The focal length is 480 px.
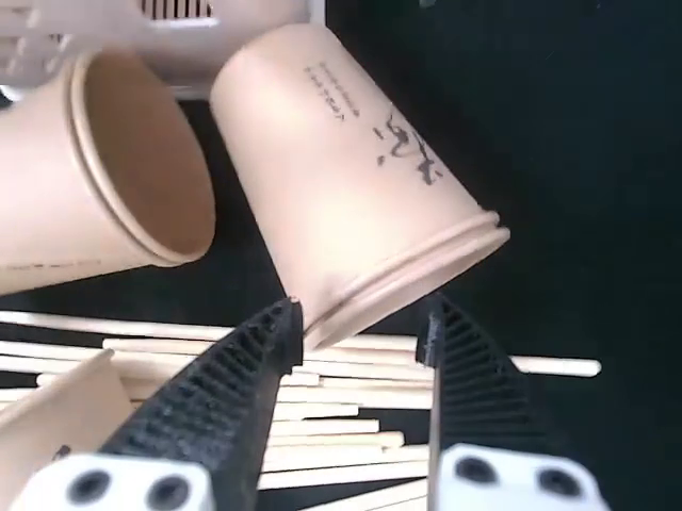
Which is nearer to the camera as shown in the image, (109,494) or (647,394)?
(109,494)

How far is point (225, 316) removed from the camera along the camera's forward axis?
19.6 cm

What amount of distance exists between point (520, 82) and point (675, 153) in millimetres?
64

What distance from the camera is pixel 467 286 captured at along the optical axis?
0.189m

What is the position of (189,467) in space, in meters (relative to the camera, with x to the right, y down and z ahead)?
(-0.023, 0.034, 0.077)

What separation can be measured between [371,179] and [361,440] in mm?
106

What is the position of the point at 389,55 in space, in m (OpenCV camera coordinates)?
(0.022, -0.078, 0.196)

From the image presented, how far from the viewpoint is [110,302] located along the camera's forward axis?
0.657 feet

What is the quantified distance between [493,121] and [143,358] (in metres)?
0.168

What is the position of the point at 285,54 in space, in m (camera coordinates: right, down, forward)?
(-0.016, -0.063, 0.157)

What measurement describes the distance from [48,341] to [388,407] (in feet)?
0.463

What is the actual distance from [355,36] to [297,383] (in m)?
0.141

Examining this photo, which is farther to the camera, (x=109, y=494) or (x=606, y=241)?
(x=606, y=241)

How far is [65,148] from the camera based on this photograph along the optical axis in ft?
0.419

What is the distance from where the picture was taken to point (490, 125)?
192mm

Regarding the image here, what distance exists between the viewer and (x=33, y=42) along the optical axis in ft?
0.520

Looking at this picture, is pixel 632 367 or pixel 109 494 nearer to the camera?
pixel 109 494

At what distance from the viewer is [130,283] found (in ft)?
0.656

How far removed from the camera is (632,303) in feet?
0.602

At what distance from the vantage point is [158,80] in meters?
0.173
